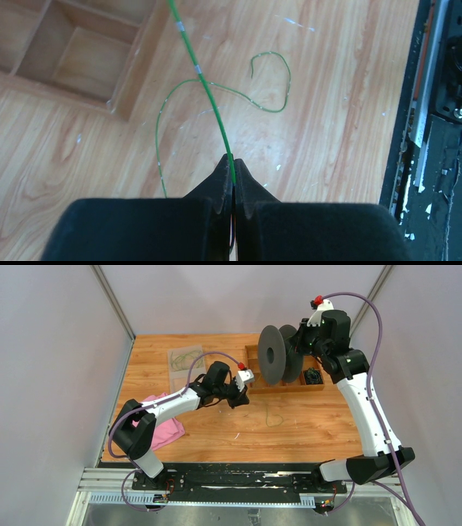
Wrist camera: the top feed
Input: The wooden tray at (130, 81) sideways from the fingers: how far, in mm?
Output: 102 millimeters to the left.
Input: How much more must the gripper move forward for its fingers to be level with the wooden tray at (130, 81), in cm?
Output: Approx. 10.0 centimeters.
